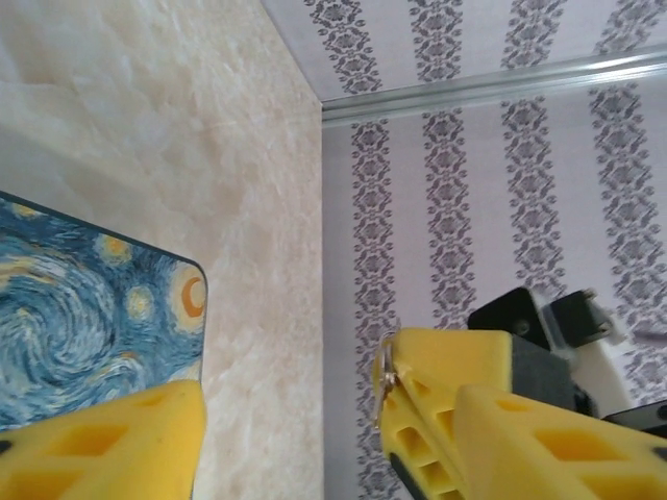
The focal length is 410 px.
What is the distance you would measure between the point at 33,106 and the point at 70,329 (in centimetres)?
13.7

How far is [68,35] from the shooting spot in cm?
22.6

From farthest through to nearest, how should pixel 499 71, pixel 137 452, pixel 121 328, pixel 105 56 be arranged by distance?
pixel 499 71 → pixel 105 56 → pixel 121 328 → pixel 137 452

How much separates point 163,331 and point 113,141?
0.469 feet

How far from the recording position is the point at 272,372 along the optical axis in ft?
1.504

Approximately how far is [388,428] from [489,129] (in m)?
0.689

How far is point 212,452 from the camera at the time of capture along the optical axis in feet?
1.107

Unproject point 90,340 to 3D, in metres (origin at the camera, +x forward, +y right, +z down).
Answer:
(0.140, -0.082, 0.030)

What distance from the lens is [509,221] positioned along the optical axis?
2.215ft

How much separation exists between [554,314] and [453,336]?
94 mm

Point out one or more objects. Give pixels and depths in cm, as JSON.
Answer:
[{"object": "key", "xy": [386, 378], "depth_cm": 12.7}, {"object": "lid", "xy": [73, 324], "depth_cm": 13.4}]

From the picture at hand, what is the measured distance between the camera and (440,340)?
0.132m

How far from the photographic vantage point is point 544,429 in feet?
0.231

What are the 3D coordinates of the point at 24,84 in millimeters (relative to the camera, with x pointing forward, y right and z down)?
(201, -149, -83)

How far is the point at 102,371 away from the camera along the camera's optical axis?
0.476 feet

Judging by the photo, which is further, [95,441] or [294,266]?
[294,266]

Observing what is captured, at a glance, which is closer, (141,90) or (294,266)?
(141,90)

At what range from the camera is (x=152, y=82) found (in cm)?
29.2
